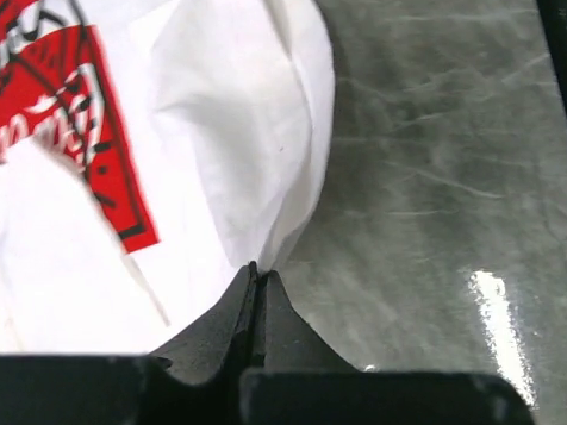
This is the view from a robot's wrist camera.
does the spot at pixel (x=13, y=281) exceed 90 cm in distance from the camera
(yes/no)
no
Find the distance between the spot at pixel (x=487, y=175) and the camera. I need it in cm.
approximately 19.8 cm
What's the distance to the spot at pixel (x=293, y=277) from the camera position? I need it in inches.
approximately 10.2 in
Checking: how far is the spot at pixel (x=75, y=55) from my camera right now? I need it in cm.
approximately 33.0 cm
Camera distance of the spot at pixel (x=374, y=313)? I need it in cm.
approximately 23.6 cm
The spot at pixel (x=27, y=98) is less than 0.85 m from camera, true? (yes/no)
yes
